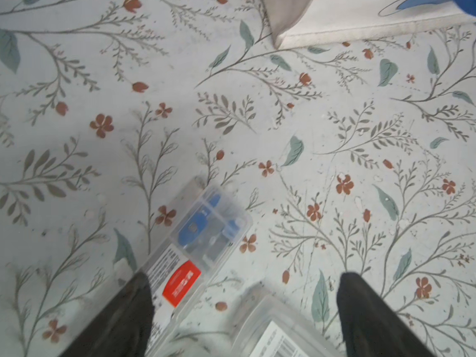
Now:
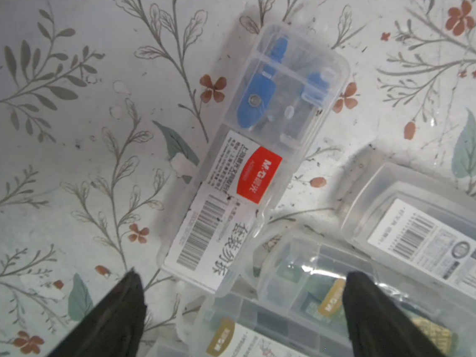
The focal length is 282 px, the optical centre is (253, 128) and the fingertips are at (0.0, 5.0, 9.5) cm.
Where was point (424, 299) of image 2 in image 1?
out of view
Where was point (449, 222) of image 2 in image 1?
[305, 350]
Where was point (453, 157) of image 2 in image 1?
[312, 303]
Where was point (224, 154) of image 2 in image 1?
[162, 260]
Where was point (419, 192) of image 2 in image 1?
[287, 320]
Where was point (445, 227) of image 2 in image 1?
[302, 353]
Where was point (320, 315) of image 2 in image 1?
out of view
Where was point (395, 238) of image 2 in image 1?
out of view
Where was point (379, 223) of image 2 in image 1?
[258, 341]
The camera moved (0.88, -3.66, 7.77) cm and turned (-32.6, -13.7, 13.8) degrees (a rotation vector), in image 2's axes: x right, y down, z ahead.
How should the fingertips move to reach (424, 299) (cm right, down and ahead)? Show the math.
Same point in image 1: out of view, so can't triangulate
Depth ≈ 13.2 cm
Right of the camera ≈ 8.1 cm
Down from the camera ≈ 7.5 cm
Offset = (right, down, depth) − fingertips = (8.1, 7.5, 13.2) − (0.0, 5.0, 9.5) = (8.1, 2.5, 3.7) cm
Between the fingers? no
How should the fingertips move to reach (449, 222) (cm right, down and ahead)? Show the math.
Same point in image 1: (305, 350)
Lens distortion: small, but non-square pixels can throw off triangulation
Depth ≈ 12.8 cm
Right of the camera ≈ 9.0 cm
Down from the camera ≈ 4.0 cm
Offset = (right, down, depth) − fingertips = (9.0, 4.0, 12.8) − (0.0, 5.0, 9.5) = (9.0, -1.0, 3.3) cm
Between the fingers? no
